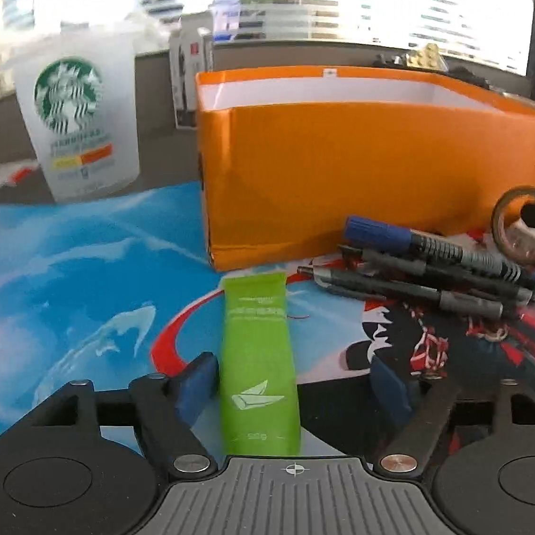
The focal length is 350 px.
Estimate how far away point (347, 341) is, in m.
0.18
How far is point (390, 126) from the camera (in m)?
0.18
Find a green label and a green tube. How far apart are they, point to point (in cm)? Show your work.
Green label: pixel (71, 85), depth ≈ 23.4 cm
Green tube: pixel (257, 372), depth ≈ 14.2 cm
Difference across the image ≈ 27.8 cm
Depth difference = 23.4 - 14.2 = 9.2 cm
Total distance = √(difference across the image² + depth difference²) = √(27.8² + 9.2²) = 29.3 cm
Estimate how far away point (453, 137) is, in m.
0.20
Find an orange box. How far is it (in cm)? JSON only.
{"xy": [304, 147], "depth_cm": 18.2}
